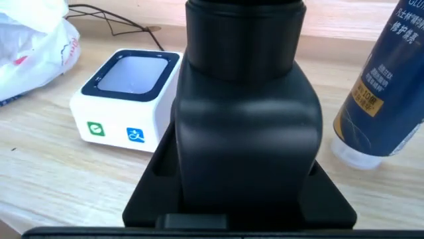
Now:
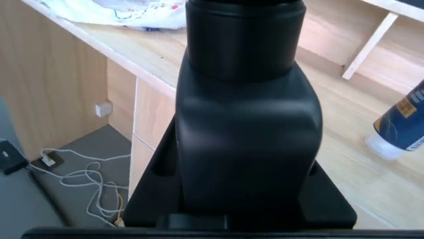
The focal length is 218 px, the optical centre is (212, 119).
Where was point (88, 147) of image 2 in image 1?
hidden
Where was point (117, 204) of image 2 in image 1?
out of view
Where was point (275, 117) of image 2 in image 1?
on the gripper
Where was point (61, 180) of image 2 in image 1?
out of view
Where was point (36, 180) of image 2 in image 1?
out of view
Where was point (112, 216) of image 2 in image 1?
out of view
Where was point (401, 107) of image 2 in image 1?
[360, 100]
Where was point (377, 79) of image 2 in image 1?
[322, 35]
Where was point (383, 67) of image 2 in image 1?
[322, 19]
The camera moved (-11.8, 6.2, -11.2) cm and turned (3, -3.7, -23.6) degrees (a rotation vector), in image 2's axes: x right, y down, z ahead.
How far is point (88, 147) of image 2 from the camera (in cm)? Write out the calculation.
Same point in image 1: hidden, so can't triangulate
Depth by eye ≈ 127.2 cm
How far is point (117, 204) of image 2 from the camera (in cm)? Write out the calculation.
Same point in image 1: out of view, so can't triangulate
Depth by eye ≈ 108.3 cm
